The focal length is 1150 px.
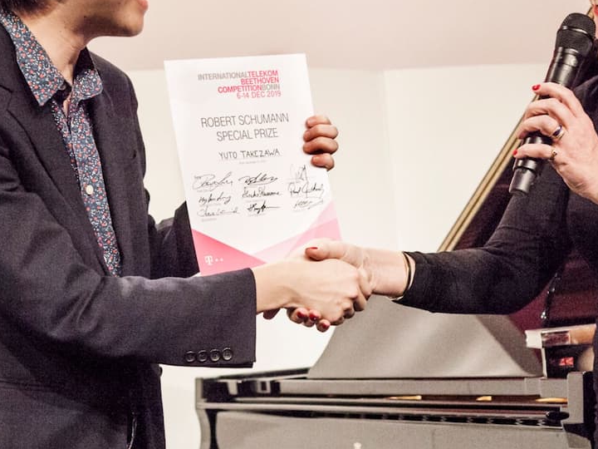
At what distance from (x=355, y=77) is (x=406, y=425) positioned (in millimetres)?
2087

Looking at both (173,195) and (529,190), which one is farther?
(173,195)

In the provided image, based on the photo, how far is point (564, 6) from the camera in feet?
15.2

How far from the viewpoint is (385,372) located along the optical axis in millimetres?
2719

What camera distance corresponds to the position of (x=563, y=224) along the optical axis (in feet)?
6.60

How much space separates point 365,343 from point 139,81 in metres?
1.56

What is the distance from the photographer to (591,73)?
95.2 inches

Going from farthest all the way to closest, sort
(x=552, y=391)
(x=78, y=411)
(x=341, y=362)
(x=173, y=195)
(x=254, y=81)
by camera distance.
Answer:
(x=173, y=195), (x=341, y=362), (x=552, y=391), (x=254, y=81), (x=78, y=411)

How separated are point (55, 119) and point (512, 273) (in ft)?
2.91

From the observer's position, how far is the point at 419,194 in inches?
177

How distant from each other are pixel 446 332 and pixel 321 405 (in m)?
0.35

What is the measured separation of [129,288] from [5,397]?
205 millimetres

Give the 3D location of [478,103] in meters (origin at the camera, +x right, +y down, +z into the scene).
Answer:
(0.71, -0.48, 4.54)

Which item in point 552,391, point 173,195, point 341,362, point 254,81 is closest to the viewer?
point 254,81

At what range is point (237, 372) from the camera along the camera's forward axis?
363 centimetres

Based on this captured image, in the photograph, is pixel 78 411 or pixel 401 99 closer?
pixel 78 411

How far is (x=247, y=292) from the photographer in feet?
5.10

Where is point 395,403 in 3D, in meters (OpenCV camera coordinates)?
(0.22, 0.40, 2.56)

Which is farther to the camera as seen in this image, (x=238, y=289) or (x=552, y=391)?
(x=552, y=391)

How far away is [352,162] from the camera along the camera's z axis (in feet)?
14.3

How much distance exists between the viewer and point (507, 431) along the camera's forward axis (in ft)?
7.57

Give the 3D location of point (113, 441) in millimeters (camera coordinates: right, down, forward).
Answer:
(-240, 280, 1482)

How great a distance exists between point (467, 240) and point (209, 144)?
3.94 feet
